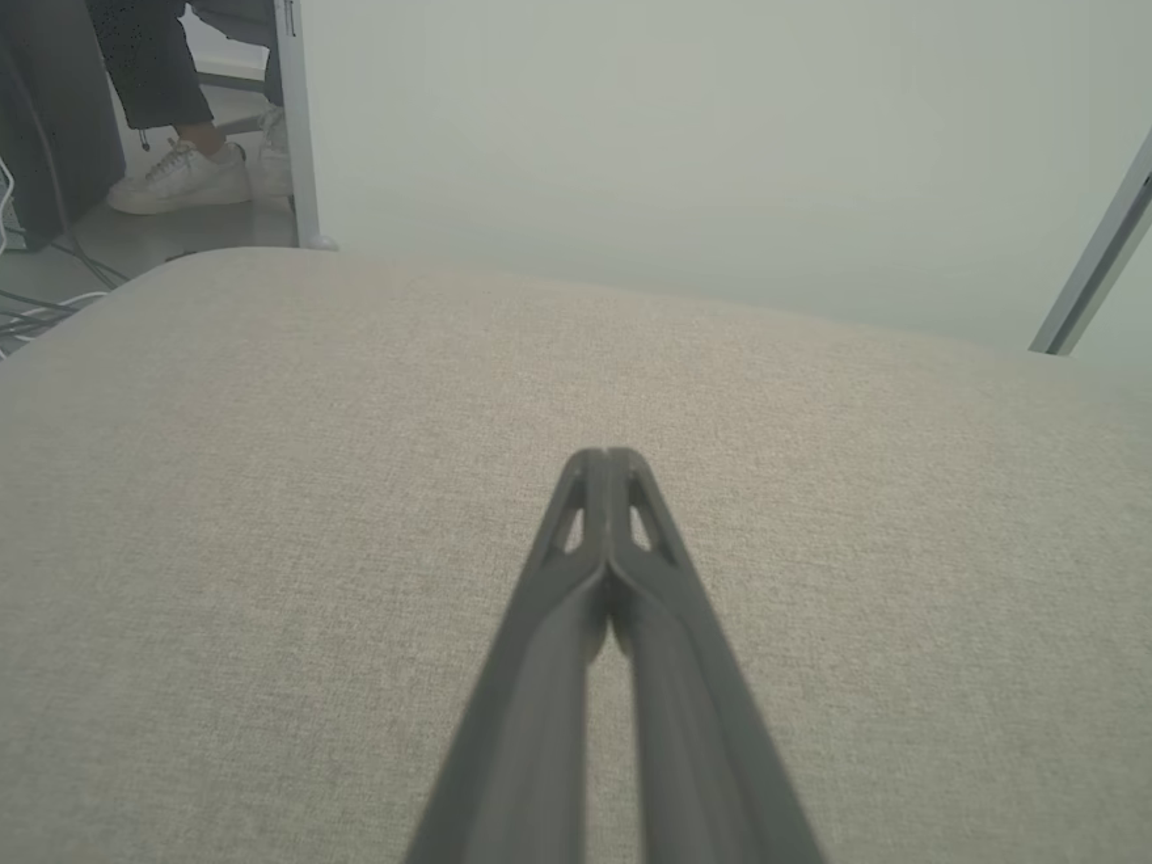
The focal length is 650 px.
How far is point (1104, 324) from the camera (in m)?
0.848
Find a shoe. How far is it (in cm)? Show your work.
Pixel: (189, 180)
Edge pixels: (171, 140), (180, 208)
Apparent span = √((180 − 171)² + (208 − 140)²) = 69 px
Physical span ≈ 15.5 cm
Depth = focal length × physical span ÷ apparent span = 650 × 15.5 ÷ 69 = 146.0 cm
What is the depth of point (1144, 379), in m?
0.520
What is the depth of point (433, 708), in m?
0.214
